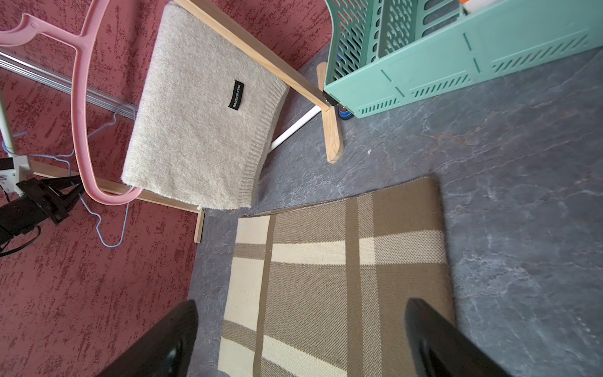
**Question:** Could you figure out which of the spot at pixel (249, 281) and the beige knit cloth @ (196, 120) is farther away?
**Answer:** the spot at pixel (249, 281)

**Question:** What's the spatial distance between the scarf @ (342, 284) and the beige knit cloth @ (196, 120) (millimeters)? A rough figure will do.
**Answer:** about 340 millimetres

**Question:** Which lies at a shorter distance from the camera: the scarf @ (342, 284) or the spot at pixel (34, 270)?
**Answer:** the scarf @ (342, 284)

**Question:** What is the distance between the camera and the spot at pixel (391, 32) (millimeters)? A rough figure will do.
**Answer:** about 281 millimetres

**Question:** Is the gap between the camera and the spot at pixel (60, 129) smaller than 1000 millimetres? Return a boolean.
**Answer:** true

**Question:** How far off is the spot at pixel (249, 281) from the spot at pixel (434, 1) (millimeters)? A rough figure will do.
**Answer:** about 539 millimetres

**Question:** Determine whether the spot at pixel (447, 322) or the spot at pixel (528, 103) is closer to the camera.
**Answer:** the spot at pixel (447, 322)

